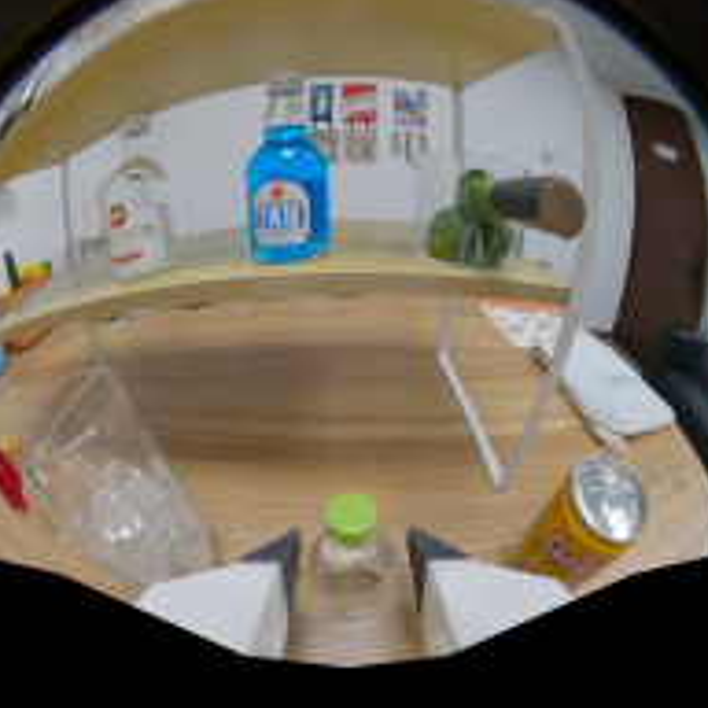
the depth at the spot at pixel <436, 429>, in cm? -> 27.5 cm
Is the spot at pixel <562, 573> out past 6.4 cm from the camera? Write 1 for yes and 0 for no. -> 1
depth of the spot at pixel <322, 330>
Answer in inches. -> 17.7 in
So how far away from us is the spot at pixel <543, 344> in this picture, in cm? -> 37.6 cm
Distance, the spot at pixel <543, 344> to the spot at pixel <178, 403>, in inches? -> 17.6 in
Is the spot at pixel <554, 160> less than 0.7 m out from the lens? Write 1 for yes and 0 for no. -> 0
